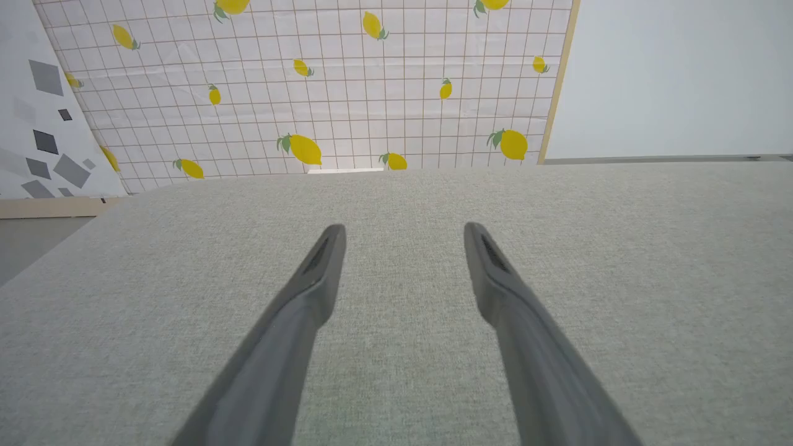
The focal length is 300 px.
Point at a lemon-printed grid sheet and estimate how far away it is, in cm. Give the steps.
Position in the image: (347, 93)
Edges: (75, 96), (552, 96)
Size in pixels = 552 - 75 = 477 px
Physical size ≈ 126.2 cm
Distance = focal length · physical size / size in pixels = 300 · 126.2 / 477 = 79.4 cm
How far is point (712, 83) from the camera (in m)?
0.923
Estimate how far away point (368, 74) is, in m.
0.761
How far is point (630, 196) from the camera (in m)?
0.286
